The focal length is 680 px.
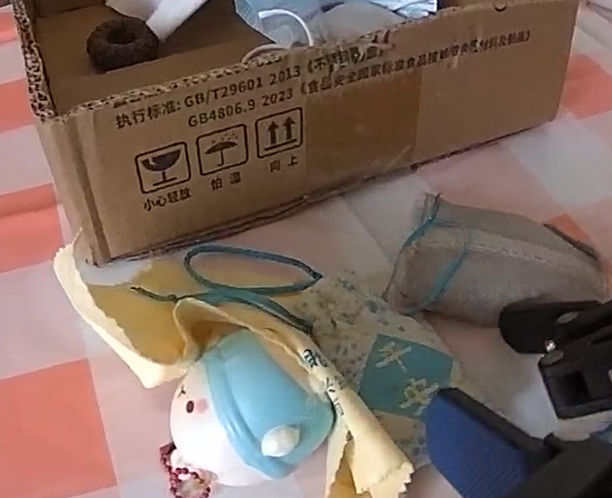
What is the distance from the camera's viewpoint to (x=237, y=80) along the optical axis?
241mm

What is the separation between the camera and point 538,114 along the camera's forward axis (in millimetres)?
335

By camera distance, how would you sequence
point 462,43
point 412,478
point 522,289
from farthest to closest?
point 462,43
point 522,289
point 412,478

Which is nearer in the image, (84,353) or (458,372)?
(458,372)

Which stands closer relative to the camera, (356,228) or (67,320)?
(67,320)

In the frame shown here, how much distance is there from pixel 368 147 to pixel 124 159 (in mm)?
108

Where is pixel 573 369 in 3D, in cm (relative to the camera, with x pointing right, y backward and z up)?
(7.9, -18.7, -3.5)

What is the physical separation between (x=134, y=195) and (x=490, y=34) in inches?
6.65

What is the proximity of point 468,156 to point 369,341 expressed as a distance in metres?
0.148

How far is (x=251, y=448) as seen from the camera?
0.616ft

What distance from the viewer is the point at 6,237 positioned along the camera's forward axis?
287 millimetres

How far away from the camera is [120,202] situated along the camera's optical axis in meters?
0.253

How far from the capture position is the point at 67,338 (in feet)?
0.822

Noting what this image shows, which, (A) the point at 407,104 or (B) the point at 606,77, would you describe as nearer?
(A) the point at 407,104

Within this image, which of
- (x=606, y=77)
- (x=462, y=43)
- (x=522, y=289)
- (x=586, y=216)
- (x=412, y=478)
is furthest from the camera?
(x=606, y=77)

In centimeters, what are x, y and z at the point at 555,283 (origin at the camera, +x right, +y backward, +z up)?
(9.5, -24.5, -1.3)

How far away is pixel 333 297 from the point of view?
22.8cm

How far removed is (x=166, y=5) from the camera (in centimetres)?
35.7

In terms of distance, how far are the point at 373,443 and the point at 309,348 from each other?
1.30 inches

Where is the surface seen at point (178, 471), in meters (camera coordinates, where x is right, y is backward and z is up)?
(-0.041, -0.213, -0.074)

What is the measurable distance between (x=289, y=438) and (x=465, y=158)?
194 mm

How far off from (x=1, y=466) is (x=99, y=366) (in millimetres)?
54

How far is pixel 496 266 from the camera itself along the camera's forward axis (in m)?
0.253
